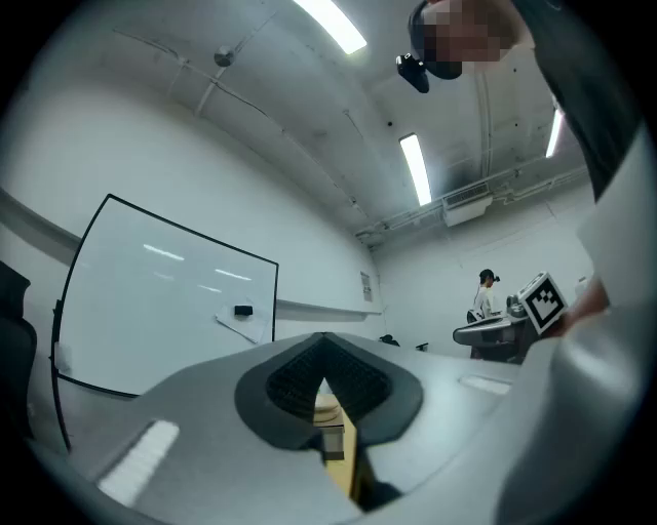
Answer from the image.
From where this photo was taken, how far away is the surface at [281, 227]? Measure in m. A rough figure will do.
Roughly 1.63 m.
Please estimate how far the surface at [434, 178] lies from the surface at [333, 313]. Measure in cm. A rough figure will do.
Roughly 286 cm.
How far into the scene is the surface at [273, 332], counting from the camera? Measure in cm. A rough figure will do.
Roughly 98 cm.
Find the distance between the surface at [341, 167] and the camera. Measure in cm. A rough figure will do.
Roughly 213 cm.
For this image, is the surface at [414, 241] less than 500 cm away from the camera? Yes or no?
Yes.
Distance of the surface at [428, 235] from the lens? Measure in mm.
Roughly 3173 mm.
